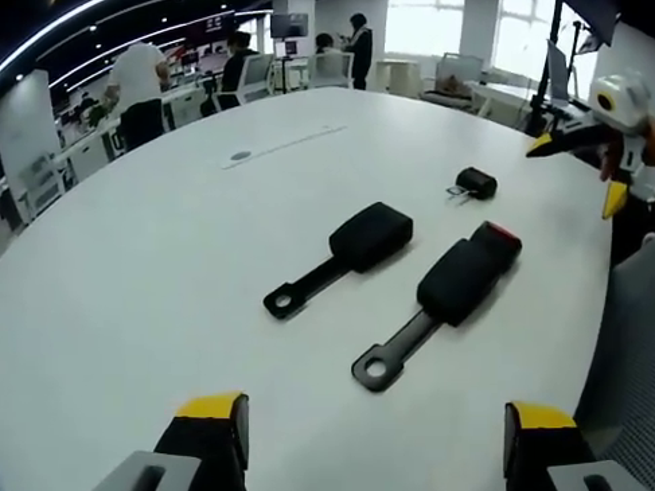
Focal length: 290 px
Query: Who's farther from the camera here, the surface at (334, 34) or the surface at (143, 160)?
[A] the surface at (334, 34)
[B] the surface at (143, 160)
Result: [A] the surface at (334, 34)
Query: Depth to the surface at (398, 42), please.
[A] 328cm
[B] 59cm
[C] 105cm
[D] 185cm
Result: [A] 328cm
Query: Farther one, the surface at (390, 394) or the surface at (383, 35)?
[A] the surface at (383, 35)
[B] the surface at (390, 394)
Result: [A] the surface at (383, 35)
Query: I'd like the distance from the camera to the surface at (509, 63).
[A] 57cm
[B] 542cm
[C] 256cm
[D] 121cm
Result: [C] 256cm
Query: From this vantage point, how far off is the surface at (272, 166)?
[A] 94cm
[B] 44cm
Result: [B] 44cm
